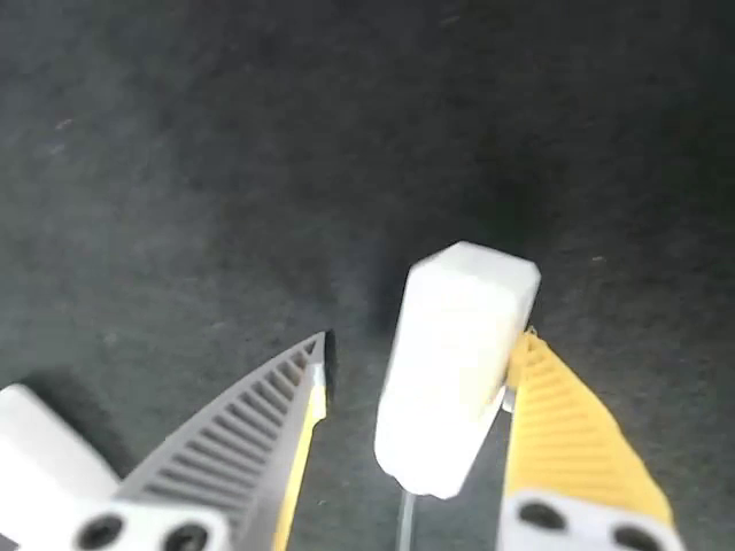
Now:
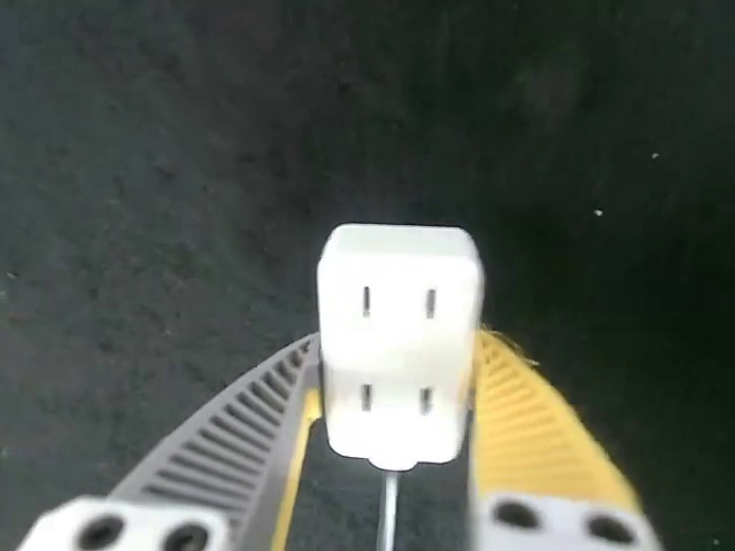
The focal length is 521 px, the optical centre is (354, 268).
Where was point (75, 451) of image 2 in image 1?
[187, 331]
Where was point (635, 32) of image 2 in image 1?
out of view
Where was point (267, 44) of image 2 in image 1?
out of view
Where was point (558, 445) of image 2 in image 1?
on the gripper
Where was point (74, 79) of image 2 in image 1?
out of view
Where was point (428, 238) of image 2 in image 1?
moved
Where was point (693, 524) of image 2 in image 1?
out of view
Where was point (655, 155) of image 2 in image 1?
out of view
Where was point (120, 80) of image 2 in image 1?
out of view
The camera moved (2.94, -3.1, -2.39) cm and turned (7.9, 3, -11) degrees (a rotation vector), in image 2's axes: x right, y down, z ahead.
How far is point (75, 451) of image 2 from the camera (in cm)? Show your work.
Same point in image 1: (187, 331)
Lens distortion: small
With the camera's turn undone = (187, 331) rotated by (-7.9, -3, 11) degrees = (136, 370)
Disparity in y = 370 - 451 = -81 px
Pixels from centre = 370 - 268 = 102 px
Depth = (focal length * move down - pixels from centre * move ahead) / disparity = (521 * (-3.1) - 102 * (-2.39)) / (-81) = (-1615.1 - (-243.78)) / (-81) = -1371.32 / (-81) = 16.9 cm
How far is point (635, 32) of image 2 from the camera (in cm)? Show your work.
Same point in image 1: out of view, so can't triangulate
Depth by eye ~ 11.8 cm
